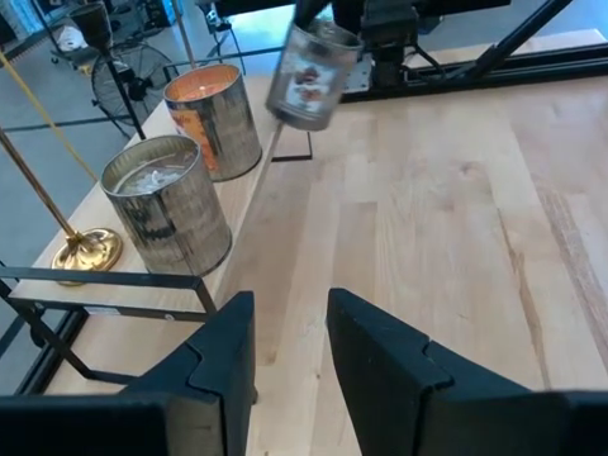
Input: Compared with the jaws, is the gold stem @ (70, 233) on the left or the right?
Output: Left.
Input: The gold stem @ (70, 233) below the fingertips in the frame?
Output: No.
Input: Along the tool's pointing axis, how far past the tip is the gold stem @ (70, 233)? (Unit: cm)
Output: Roughly 24.5 centimeters.
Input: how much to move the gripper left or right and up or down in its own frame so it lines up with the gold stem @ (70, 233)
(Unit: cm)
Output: Left: 17.1 centimeters, down: 7.0 centimeters.
